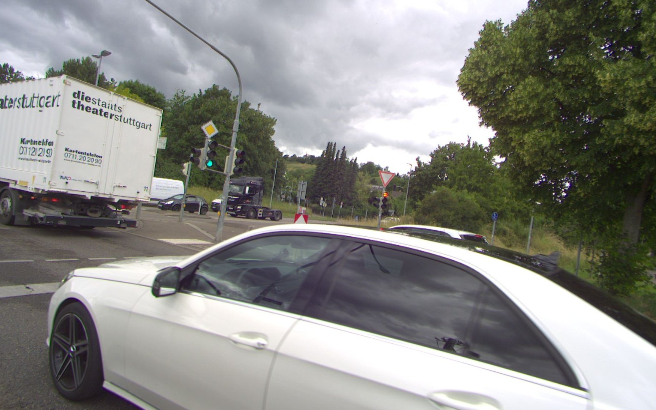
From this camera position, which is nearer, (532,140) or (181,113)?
(532,140)

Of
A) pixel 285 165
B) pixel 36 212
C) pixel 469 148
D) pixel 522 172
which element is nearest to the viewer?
pixel 36 212

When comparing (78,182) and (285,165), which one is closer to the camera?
(78,182)

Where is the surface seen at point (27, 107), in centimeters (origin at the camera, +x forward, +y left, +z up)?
(919, 752, 235)

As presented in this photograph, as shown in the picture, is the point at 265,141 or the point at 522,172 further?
the point at 265,141

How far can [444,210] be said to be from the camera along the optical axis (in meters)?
26.6

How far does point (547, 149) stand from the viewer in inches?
372

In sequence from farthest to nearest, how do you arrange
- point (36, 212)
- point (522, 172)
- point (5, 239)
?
point (522, 172) → point (36, 212) → point (5, 239)

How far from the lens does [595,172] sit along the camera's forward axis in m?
10.0

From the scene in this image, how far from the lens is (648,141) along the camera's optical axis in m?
7.48

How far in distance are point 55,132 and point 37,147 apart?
95cm

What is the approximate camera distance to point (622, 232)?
10591mm

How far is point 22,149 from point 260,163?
2098 inches

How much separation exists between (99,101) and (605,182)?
44.5ft

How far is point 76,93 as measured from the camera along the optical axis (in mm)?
8330

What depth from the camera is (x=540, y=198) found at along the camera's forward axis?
12.0 metres

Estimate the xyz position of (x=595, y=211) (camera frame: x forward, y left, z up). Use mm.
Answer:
(11217, -8017, -197)

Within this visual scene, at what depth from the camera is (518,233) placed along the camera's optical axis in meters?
28.6

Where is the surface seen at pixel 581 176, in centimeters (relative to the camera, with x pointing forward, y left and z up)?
(1043, -707, 76)

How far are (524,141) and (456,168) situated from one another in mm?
28038

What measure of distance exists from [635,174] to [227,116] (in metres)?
54.2

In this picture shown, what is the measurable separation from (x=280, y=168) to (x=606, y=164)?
63.8 m

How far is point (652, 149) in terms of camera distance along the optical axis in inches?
301
